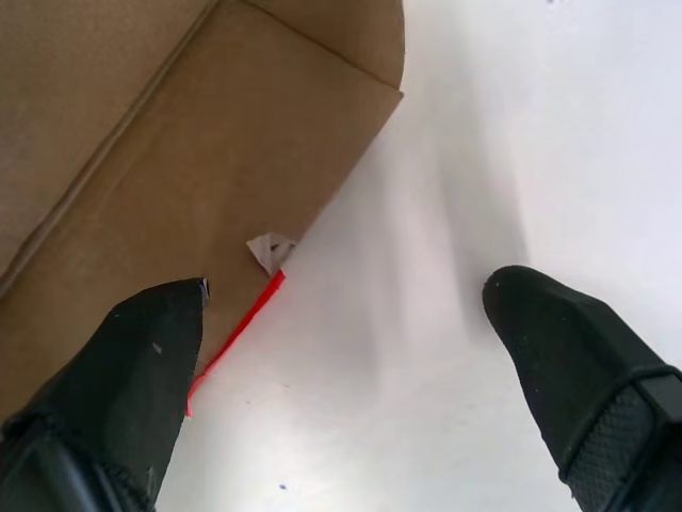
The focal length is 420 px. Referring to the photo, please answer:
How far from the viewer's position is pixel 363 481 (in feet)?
0.367

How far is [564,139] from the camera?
0.388ft

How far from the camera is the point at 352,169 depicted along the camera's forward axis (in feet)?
0.384

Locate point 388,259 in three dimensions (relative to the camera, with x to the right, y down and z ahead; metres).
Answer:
(0.015, 0.002, 0.116)

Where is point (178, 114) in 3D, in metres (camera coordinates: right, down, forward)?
(-0.046, -0.041, 0.126)

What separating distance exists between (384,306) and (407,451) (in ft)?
0.127

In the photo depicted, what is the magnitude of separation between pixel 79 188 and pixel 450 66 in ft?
0.371

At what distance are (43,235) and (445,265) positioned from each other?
11.2 cm

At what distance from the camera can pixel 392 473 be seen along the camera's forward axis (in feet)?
0.365

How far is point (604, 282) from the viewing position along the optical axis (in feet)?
0.364

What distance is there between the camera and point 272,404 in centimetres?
11.5

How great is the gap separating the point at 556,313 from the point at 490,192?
51 millimetres

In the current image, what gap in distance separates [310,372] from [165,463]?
1.91 inches

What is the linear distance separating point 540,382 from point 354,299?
5.1cm

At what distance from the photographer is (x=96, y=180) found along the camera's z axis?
0.124 m

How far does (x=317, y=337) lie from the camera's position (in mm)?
115

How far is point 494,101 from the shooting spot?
12.2 cm

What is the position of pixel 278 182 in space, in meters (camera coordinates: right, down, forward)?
(-0.015, -0.019, 0.117)
